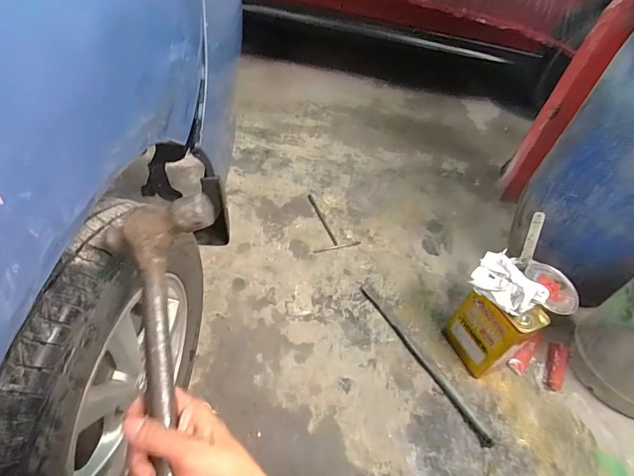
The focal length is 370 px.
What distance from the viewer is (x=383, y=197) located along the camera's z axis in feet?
5.579

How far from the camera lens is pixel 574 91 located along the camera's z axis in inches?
49.23

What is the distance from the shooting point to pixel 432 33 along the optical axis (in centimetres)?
212.9

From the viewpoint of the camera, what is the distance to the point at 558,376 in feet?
3.789

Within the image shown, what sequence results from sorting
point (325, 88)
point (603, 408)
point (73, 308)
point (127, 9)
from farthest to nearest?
point (325, 88) > point (603, 408) > point (73, 308) > point (127, 9)

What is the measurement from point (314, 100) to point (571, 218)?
1.633 m

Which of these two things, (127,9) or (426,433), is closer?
(127,9)

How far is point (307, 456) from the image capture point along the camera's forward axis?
0.899 m

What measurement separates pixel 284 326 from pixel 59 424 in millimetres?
778

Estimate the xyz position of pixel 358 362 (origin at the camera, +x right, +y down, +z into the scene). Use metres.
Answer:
(0.120, 0.367, 1.104)

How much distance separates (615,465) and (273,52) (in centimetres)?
261.7

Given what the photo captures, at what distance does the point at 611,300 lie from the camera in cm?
109.2

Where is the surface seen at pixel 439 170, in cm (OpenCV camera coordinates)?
(61.1, -33.8, 189.3)

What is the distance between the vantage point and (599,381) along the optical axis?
3.612 ft

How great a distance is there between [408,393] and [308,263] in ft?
1.769

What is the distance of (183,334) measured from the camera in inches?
33.50

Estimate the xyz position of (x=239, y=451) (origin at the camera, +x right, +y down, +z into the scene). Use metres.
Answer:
(-0.072, 0.198, 0.346)

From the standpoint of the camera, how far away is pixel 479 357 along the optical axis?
109.0 centimetres

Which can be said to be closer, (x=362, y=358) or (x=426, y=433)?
(x=426, y=433)

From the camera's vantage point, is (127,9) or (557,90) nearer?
(127,9)

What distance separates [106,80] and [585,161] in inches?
46.02

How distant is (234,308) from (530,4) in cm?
188.0

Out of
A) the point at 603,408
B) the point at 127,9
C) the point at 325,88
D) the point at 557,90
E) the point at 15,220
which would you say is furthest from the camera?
the point at 325,88
